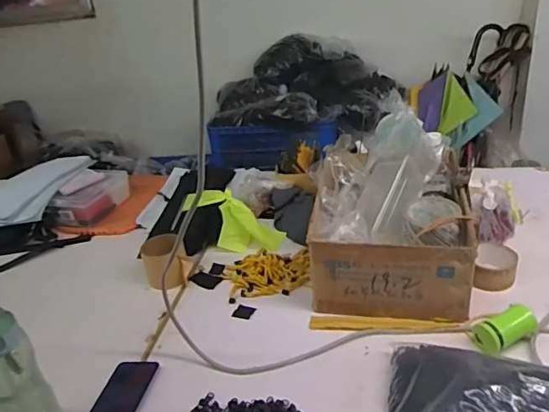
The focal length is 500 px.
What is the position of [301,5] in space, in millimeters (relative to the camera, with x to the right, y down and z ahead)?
(134, -989, 2441)

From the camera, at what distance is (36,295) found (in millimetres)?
984

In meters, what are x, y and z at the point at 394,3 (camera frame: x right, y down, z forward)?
(0.591, -0.999, 2.449)

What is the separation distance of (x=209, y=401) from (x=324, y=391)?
0.17 metres

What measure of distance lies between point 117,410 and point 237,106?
6.429ft

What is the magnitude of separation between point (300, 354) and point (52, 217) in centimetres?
73.0

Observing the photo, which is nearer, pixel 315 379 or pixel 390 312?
pixel 315 379

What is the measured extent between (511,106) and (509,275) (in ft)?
5.58

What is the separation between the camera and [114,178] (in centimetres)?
124.2

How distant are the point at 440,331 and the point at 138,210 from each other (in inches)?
30.70

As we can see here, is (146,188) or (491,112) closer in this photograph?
(146,188)

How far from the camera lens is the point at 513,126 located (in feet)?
7.66

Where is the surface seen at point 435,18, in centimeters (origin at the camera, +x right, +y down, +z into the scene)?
(80.1, -93.0, 246.3)

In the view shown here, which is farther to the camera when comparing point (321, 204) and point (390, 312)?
point (321, 204)

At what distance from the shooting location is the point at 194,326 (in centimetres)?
86.4

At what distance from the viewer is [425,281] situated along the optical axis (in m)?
0.78

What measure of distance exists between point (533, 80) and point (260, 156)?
1348 mm

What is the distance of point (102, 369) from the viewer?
83.1 cm

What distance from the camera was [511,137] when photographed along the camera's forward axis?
2.32 meters

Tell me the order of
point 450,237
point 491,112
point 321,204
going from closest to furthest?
1. point 450,237
2. point 321,204
3. point 491,112

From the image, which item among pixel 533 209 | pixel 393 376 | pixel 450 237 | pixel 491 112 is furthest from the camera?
pixel 491 112

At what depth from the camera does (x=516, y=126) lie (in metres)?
2.33

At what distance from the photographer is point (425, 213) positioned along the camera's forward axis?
877mm
